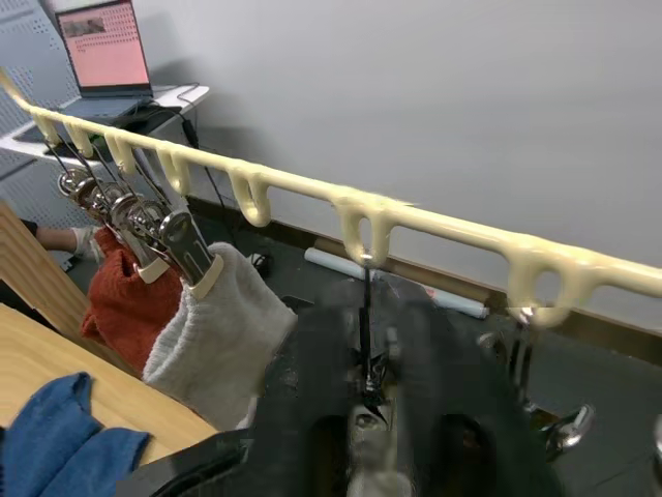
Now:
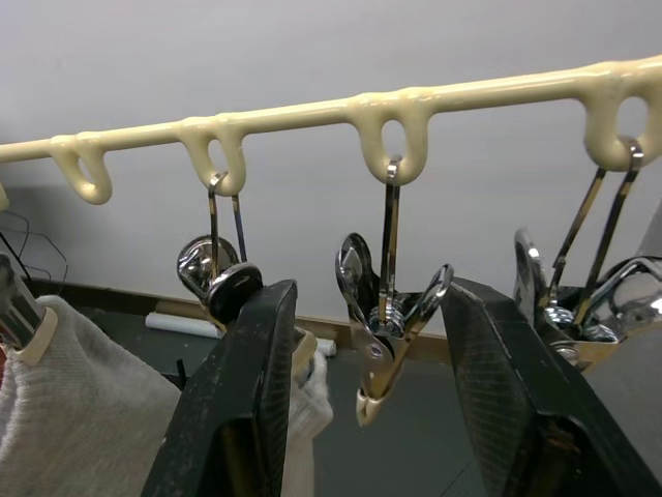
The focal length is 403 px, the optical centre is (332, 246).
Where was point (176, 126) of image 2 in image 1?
moved
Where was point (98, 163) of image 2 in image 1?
moved
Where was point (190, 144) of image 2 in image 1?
moved
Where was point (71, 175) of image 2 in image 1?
moved
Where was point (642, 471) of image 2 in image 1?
on the gripper
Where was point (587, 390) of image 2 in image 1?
on the gripper
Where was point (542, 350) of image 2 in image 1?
on the gripper
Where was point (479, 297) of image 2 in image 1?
on the gripper
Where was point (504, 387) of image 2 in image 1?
on the gripper
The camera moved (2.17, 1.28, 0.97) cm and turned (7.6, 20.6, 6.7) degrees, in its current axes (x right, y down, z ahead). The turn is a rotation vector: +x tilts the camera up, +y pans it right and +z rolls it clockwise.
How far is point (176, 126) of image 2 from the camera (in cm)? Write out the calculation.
In image 1: it moved, so can't triangulate
Estimated depth ≈ 12.8 cm
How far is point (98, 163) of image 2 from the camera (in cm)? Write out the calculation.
In image 1: it moved, so can't triangulate
Estimated depth ≈ 13.6 cm
